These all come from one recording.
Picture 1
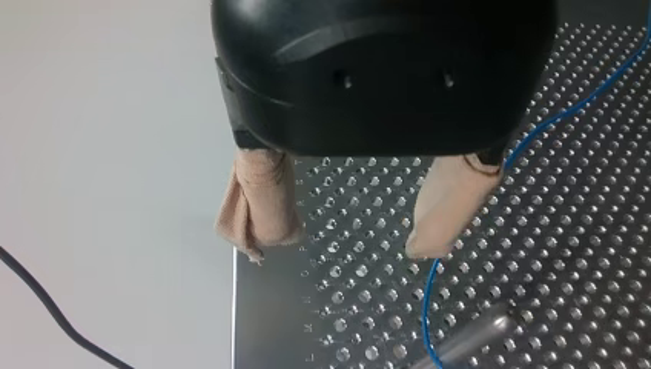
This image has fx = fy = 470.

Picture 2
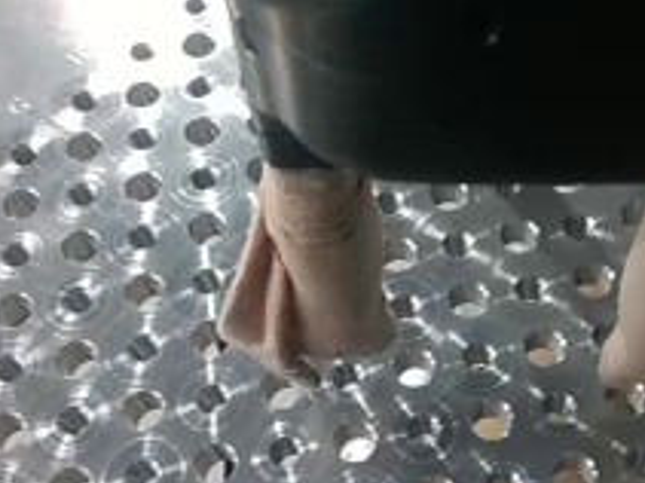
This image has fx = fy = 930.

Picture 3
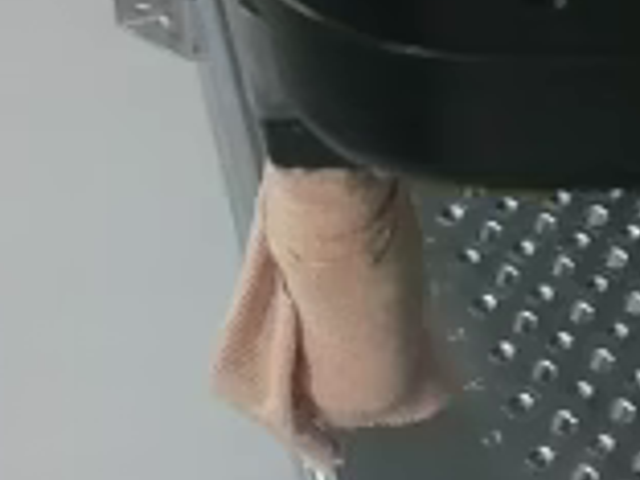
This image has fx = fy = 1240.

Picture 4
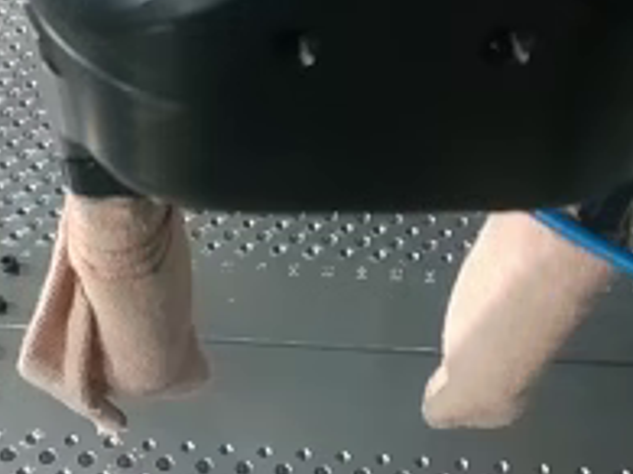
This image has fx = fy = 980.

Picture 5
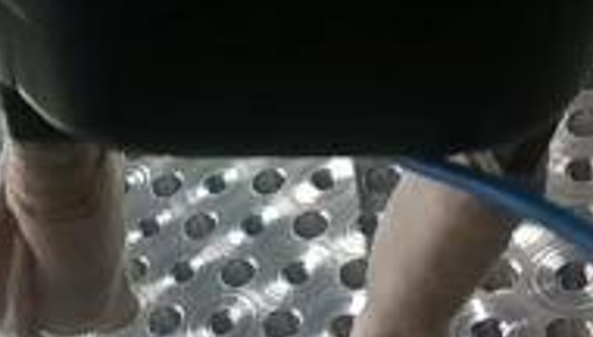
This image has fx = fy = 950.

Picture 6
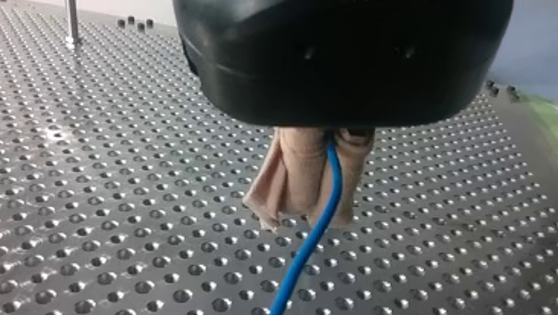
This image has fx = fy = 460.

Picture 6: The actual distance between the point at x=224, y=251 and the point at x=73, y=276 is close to 7.9 cm.
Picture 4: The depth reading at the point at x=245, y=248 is 55.8 cm.
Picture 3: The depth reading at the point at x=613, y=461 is 37.1 cm.
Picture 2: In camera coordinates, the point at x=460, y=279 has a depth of 20.5 cm.
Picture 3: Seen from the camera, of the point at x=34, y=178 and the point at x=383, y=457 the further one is the point at x=34, y=178.
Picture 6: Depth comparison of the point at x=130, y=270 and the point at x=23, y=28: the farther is the point at x=23, y=28.
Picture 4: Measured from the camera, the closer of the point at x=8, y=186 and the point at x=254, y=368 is the point at x=254, y=368.
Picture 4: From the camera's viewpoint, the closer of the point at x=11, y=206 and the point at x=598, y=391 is the point at x=598, y=391.
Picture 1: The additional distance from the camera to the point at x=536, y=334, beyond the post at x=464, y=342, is 14.0 cm.
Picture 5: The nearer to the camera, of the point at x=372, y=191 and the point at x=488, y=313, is the point at x=488, y=313.
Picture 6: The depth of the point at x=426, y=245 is 29.9 cm.
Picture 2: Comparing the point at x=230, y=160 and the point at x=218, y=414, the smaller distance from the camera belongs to the point at x=218, y=414.
